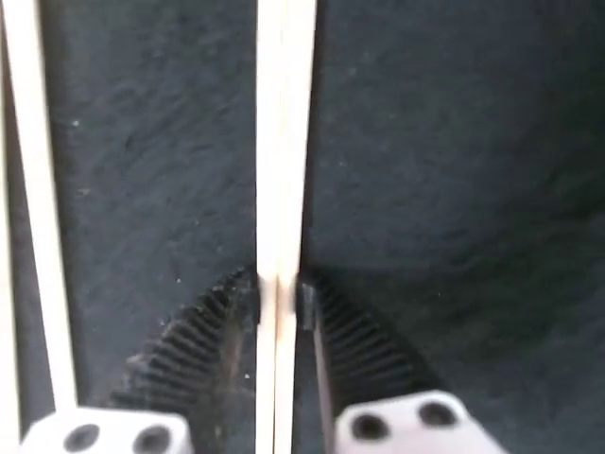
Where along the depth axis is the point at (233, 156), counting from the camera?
10.3 centimetres
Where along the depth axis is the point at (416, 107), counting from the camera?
9.6 centimetres
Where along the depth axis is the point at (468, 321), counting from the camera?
12.2 centimetres
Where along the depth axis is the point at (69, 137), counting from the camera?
10.2 centimetres
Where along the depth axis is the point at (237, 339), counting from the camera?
10.6 centimetres
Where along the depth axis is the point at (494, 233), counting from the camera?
11.0 centimetres
